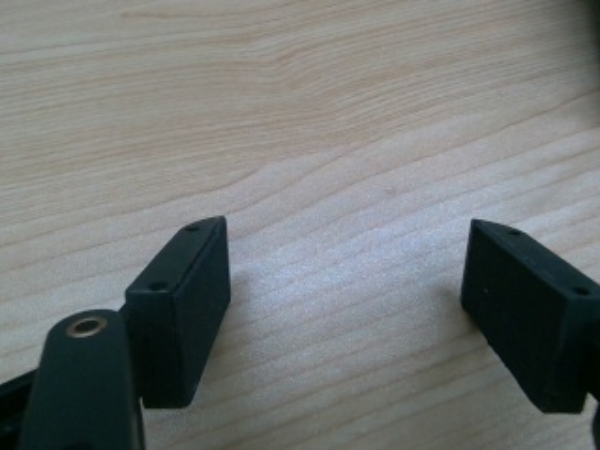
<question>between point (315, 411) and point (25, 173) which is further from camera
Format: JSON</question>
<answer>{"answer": "point (25, 173)"}</answer>
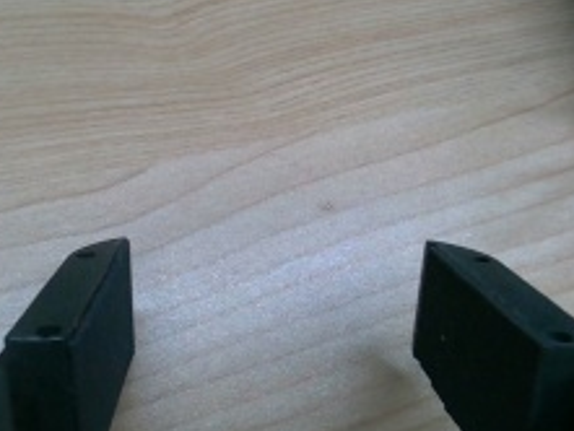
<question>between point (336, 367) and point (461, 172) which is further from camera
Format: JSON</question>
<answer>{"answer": "point (461, 172)"}</answer>
